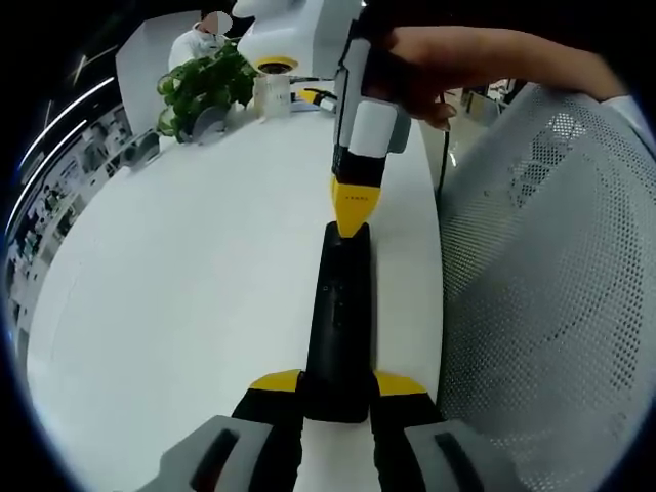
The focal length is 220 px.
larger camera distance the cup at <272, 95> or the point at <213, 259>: the cup at <272, 95>
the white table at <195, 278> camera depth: 16.3 cm
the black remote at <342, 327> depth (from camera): 12.4 cm
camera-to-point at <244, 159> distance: 29.8 cm
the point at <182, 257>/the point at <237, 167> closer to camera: the point at <182, 257>
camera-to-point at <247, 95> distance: 42.1 cm
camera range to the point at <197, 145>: 39.7 cm
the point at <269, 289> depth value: 15.7 cm
